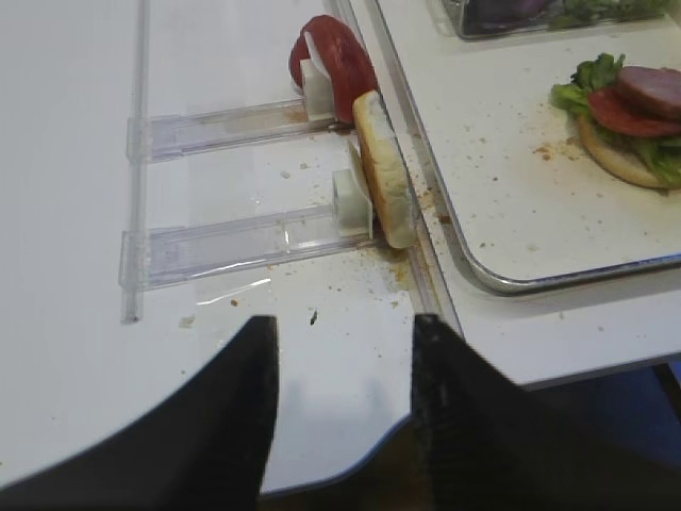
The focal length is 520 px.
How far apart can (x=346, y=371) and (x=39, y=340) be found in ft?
0.572

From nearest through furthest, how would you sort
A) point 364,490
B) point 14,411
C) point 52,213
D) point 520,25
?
point 364,490
point 14,411
point 52,213
point 520,25

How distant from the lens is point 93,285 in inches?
12.42

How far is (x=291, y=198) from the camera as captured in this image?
348 mm

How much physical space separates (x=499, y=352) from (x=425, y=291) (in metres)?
0.053

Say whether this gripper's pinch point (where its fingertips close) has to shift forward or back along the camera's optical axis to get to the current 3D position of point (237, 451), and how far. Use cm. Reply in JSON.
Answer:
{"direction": "back", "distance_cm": 4.2}

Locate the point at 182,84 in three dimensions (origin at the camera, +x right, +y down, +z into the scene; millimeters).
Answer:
(-125, -115, 413)

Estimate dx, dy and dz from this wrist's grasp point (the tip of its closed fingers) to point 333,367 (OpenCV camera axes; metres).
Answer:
(-0.005, 0.046, 0.162)

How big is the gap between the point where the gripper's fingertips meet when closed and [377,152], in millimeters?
152

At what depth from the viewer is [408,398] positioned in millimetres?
273

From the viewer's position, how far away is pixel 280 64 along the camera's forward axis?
0.423 metres

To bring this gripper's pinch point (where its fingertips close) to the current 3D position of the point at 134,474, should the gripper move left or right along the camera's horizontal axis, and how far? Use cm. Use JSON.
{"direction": "left", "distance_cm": 2.4}

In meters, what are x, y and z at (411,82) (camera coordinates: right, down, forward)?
(0.054, -0.115, 0.402)

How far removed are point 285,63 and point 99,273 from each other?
0.713 feet

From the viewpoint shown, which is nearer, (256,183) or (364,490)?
(364,490)

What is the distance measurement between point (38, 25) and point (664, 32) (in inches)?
20.83

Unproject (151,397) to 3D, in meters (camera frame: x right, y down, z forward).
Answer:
(-0.100, 0.088, 0.277)

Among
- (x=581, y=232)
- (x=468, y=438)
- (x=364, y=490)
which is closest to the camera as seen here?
(x=468, y=438)

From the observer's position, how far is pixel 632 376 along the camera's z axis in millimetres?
294

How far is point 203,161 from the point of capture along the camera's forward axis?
36.8 centimetres

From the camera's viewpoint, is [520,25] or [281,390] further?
[520,25]

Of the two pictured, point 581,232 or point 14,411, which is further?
point 581,232

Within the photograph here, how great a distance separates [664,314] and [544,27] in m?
0.255

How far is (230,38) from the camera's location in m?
0.443

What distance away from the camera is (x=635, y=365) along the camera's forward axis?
0.921 feet

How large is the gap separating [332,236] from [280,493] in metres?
0.147

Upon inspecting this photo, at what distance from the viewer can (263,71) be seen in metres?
0.419
